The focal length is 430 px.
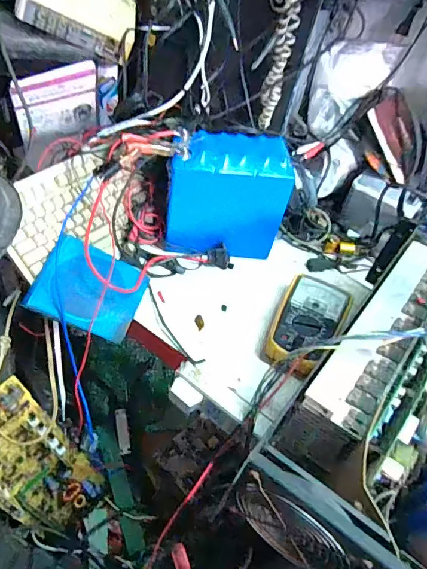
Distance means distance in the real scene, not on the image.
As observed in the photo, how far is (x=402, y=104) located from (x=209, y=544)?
78.6 centimetres

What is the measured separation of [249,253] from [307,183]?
155 mm

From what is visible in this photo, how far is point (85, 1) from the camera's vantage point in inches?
28.34

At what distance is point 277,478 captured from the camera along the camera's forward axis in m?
0.369

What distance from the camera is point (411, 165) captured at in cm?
77.6

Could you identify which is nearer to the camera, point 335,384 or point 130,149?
point 335,384

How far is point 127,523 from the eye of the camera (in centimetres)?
77.8

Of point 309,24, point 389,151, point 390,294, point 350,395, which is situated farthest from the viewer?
point 389,151

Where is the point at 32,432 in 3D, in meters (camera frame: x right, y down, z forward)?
(-0.282, 0.231, 0.619)

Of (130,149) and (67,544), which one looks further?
(67,544)

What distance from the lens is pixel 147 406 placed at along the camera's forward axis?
0.868 metres

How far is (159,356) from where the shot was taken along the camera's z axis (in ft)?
2.955

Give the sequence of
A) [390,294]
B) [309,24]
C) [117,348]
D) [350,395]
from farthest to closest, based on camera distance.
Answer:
[117,348] → [309,24] → [390,294] → [350,395]

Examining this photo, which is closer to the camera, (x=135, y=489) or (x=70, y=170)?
(x=70, y=170)

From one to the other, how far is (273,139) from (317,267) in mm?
222

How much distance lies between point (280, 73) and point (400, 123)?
0.222 metres

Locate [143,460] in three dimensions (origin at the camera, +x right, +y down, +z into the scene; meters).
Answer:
(-0.143, 0.358, 0.830)

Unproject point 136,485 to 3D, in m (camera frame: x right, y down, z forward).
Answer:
(-0.155, 0.401, 0.809)

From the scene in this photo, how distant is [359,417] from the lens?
0.436 m

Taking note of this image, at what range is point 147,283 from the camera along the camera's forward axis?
0.653 metres

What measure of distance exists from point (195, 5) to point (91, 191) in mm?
372

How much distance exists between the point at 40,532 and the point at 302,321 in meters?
0.597

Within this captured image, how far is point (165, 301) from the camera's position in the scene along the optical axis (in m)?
0.641
